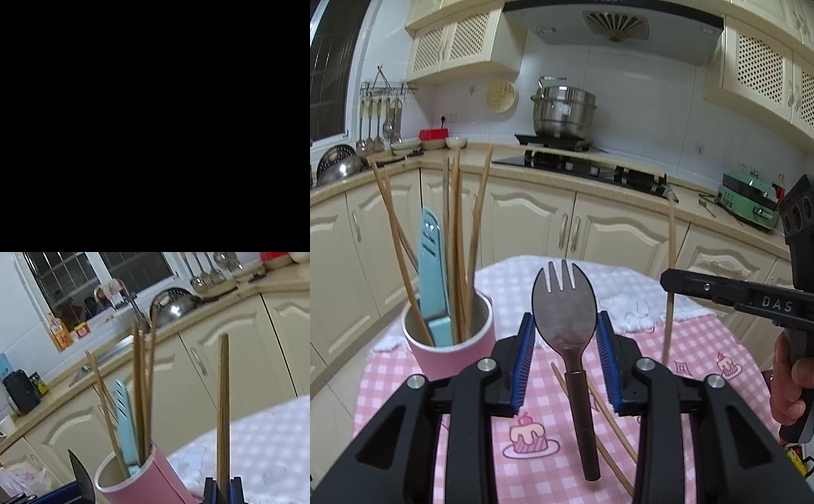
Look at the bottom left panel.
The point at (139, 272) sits 1.71 metres from the camera.
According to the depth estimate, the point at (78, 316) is 1.72 metres from the camera.
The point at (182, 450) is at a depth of 0.44 metres.
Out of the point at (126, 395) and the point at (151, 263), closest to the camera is the point at (126, 395).
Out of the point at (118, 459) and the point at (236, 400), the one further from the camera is the point at (236, 400).
